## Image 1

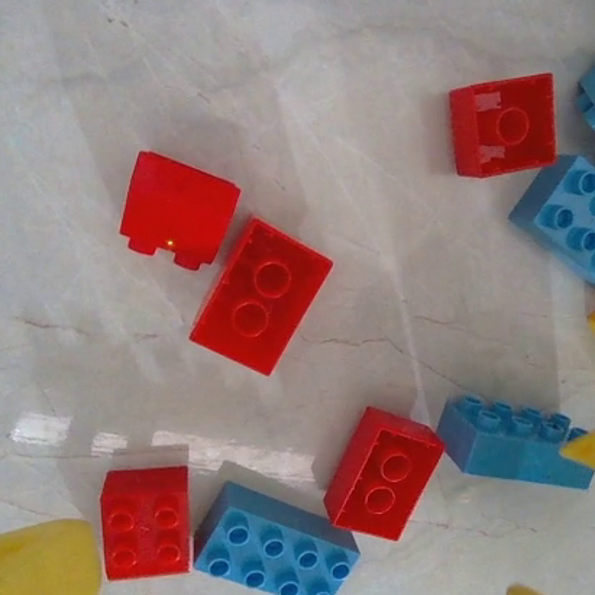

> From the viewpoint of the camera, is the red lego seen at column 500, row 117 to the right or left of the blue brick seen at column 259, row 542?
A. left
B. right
B. right
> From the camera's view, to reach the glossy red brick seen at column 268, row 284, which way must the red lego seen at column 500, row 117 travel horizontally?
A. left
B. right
A. left
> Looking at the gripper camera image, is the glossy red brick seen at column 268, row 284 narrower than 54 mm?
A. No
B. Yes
B. Yes
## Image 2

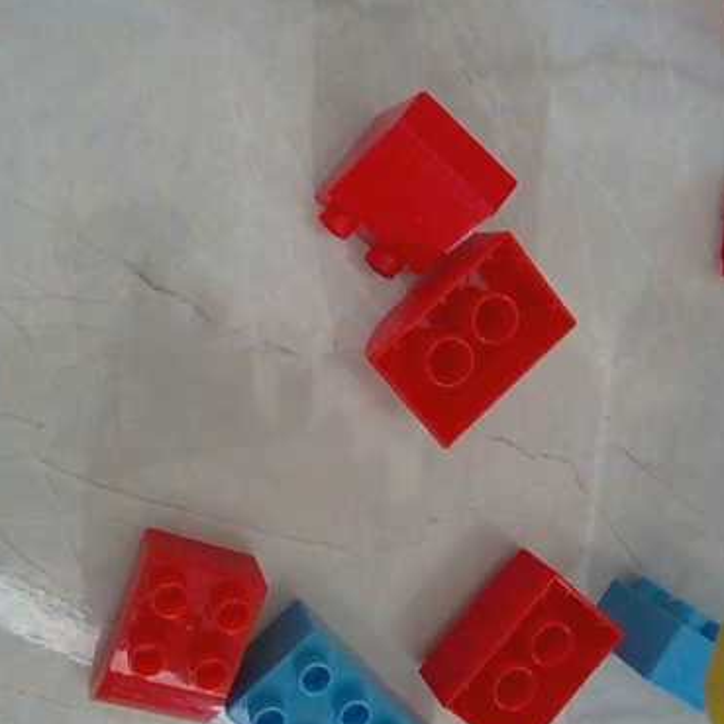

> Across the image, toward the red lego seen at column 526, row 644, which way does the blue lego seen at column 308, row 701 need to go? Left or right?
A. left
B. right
B. right
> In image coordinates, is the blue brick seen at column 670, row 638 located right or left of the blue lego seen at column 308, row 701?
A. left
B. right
B. right
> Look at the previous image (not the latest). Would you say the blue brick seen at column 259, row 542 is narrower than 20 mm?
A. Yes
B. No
B. No
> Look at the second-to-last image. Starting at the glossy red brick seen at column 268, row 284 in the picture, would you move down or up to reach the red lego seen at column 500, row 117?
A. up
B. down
A. up
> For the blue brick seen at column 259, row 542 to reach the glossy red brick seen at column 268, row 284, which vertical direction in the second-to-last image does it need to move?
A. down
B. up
B. up
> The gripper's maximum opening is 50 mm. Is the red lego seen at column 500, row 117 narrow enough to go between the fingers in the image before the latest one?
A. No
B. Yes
B. Yes
